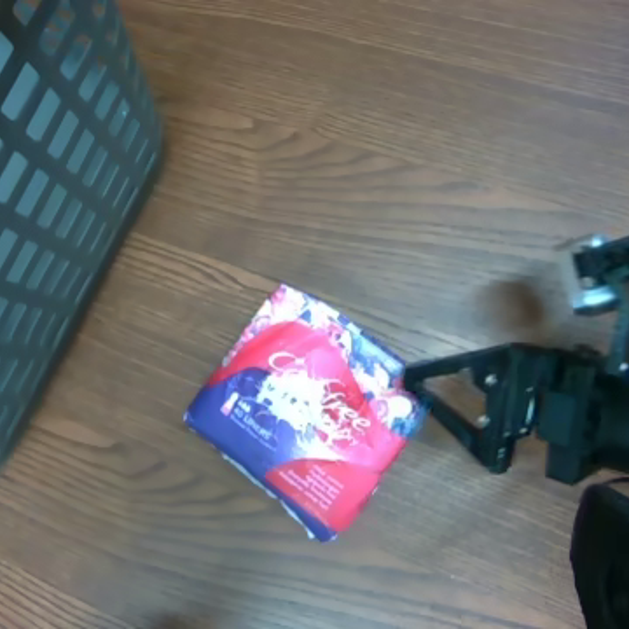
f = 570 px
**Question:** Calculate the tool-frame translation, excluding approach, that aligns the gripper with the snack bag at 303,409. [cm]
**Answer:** right by 2.3 cm / down by 14.5 cm

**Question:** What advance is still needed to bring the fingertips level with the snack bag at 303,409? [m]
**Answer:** 0.235 m

